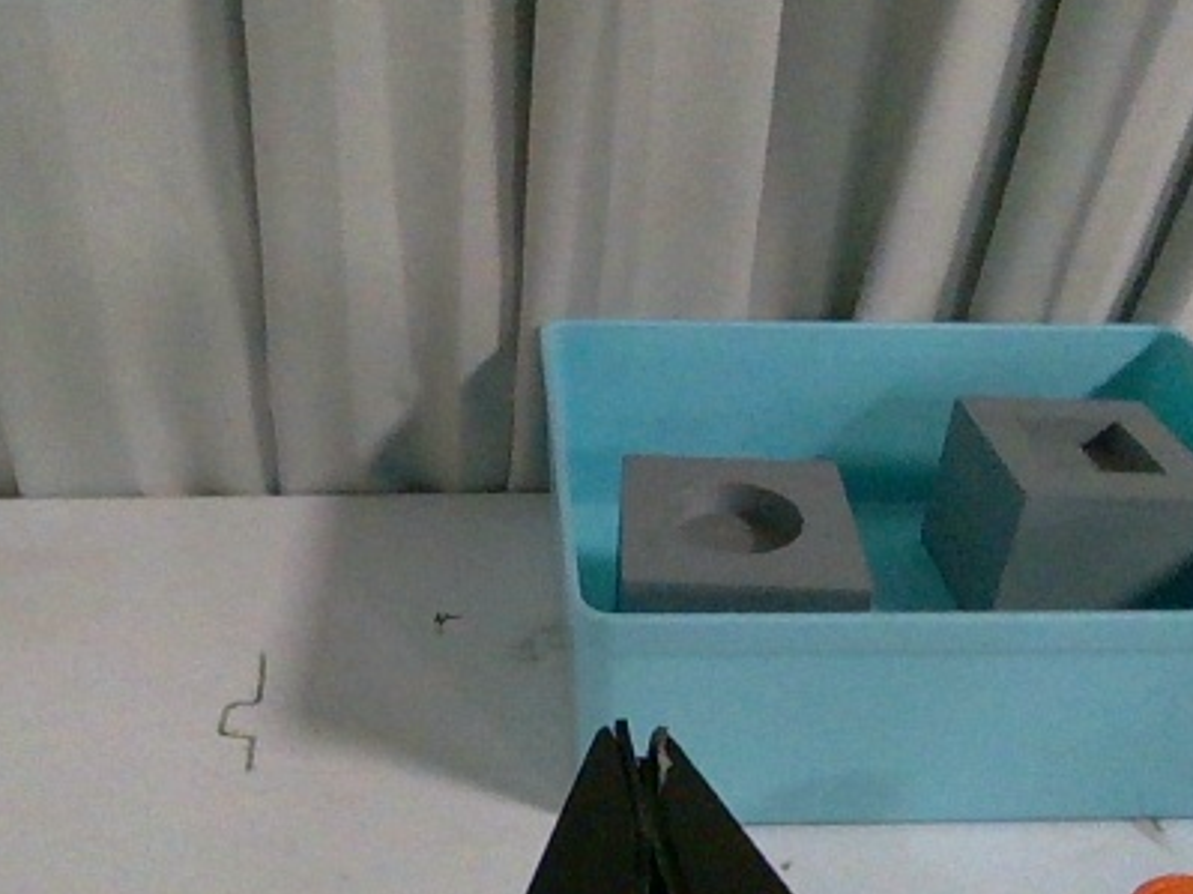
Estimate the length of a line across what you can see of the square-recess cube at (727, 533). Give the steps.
True size ~ 9.0 cm
Endpoints: (620, 533), (856, 533)
Apparent size = 856 - 620 = 236 px
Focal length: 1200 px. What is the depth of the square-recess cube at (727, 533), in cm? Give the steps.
Depth = focal length * true size / apparent size = 1200 * 9.0 / 236 = 45.8 cm
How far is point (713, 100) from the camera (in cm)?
51.4
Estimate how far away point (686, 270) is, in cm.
56.7
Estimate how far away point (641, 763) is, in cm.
9.2
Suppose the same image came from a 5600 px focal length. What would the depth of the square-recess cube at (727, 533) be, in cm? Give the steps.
Depth = focal length * true size / apparent size = 5600 * 9.0 / 236 = 213.6 cm
